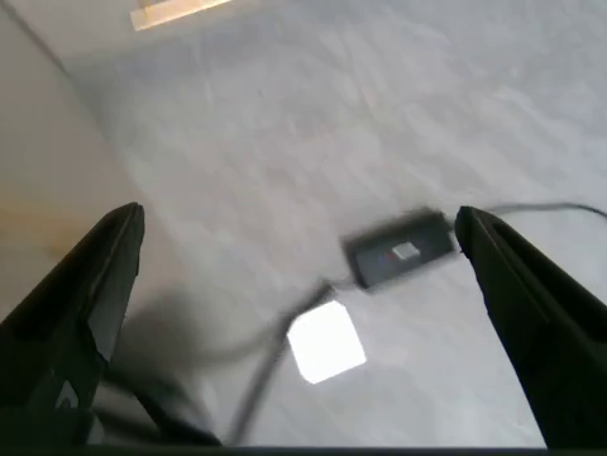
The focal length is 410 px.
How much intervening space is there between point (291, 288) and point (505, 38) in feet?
2.087

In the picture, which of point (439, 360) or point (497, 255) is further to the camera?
point (439, 360)

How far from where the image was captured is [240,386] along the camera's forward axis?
2.512 ft

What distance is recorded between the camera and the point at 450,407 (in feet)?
2.686

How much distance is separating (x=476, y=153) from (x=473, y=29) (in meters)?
0.243

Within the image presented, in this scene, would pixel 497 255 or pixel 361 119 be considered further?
pixel 361 119

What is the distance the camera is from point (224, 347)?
0.754 m

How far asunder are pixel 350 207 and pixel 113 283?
698mm

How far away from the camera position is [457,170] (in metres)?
0.816

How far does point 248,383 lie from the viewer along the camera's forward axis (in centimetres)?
76.9

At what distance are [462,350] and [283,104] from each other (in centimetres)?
58.5

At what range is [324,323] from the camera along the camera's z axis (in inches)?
30.86

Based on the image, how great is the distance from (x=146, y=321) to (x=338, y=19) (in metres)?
0.680

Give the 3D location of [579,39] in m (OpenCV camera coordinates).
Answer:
(0.522, -0.357, 0.818)

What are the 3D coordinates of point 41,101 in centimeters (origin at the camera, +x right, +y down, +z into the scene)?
(-46.7, -22.4, 69.9)

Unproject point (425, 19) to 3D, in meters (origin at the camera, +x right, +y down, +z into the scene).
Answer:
(0.237, -0.407, 0.823)

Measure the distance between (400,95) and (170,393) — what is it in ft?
2.324

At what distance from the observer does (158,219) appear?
729 mm

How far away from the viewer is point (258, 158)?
0.774m

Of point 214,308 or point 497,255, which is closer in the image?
point 497,255

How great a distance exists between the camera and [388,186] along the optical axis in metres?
0.795
